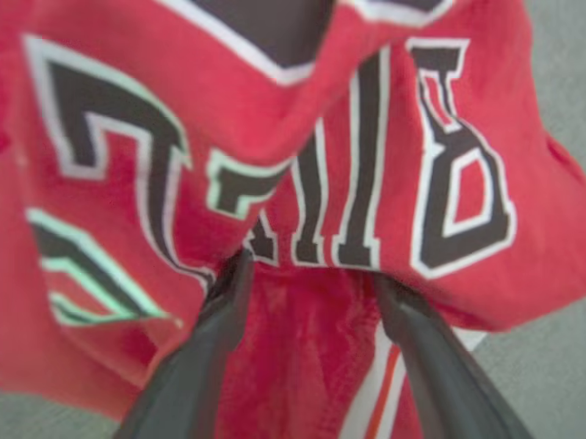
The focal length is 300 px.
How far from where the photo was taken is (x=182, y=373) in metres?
0.06

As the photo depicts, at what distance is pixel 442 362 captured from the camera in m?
0.06

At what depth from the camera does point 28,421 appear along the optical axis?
112 millimetres

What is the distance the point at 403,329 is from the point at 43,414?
5.24 inches

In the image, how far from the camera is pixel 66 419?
113mm

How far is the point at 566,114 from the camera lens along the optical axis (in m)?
0.12

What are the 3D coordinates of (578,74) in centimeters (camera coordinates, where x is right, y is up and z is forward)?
(13.5, 6.9, 12.5)

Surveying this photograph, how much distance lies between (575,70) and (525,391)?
15.2 cm

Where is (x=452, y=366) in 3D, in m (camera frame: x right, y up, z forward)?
(0.034, -0.031, 0.062)

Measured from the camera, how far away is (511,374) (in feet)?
0.41

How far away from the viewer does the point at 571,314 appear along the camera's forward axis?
0.13m

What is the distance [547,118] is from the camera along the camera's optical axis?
0.12 metres

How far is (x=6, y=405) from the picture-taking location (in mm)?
112

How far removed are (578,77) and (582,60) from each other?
0.01 metres

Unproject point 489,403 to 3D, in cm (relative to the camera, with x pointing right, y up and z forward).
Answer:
(3.7, -3.4, 5.3)
